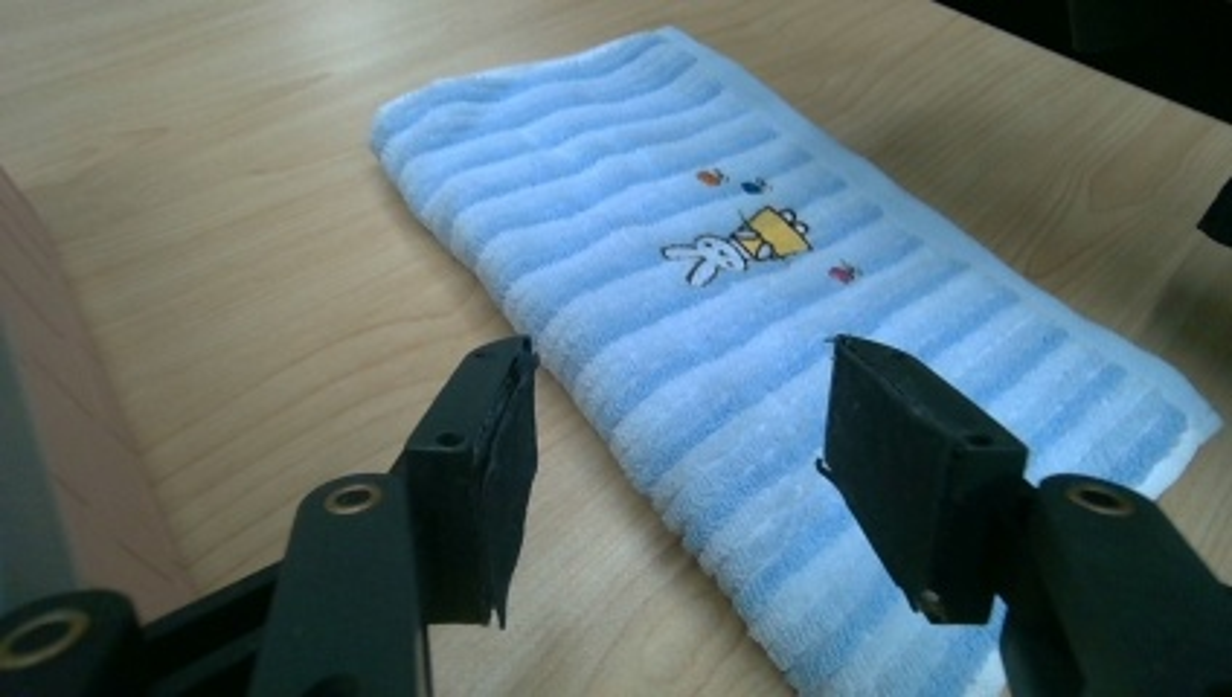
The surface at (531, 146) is 0.016 metres above the tabletop.
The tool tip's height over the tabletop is 0.065 metres.
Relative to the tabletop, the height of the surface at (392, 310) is 0.000 metres.
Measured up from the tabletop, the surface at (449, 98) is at 0.022 metres.
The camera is 0.159 metres above the tabletop.
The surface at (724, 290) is 0.017 metres above the tabletop.
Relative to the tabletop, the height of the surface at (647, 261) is 0.019 metres.
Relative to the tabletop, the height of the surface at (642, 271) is 0.020 metres.
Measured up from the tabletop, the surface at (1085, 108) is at 0.000 metres.
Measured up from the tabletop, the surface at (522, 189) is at 0.019 metres.
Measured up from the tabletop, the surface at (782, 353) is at 0.016 metres.
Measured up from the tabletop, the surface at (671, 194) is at 0.017 metres.
